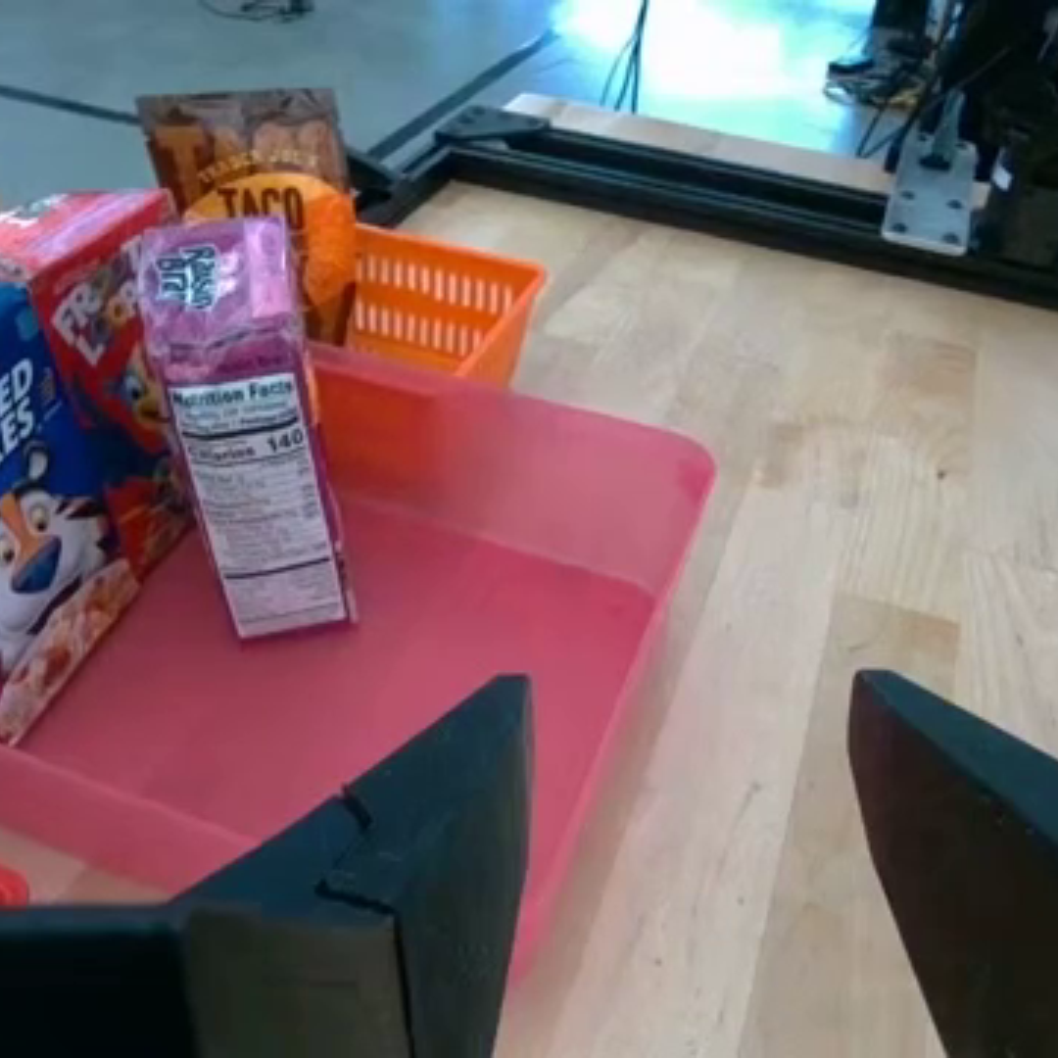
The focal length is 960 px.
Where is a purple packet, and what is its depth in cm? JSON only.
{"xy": [221, 310], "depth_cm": 25.5}
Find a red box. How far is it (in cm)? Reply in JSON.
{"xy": [51, 248], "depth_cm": 27.4}
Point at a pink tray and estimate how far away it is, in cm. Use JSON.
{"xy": [521, 515], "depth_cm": 37.1}
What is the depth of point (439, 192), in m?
0.61
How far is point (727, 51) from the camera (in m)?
3.62
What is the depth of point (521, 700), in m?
0.10
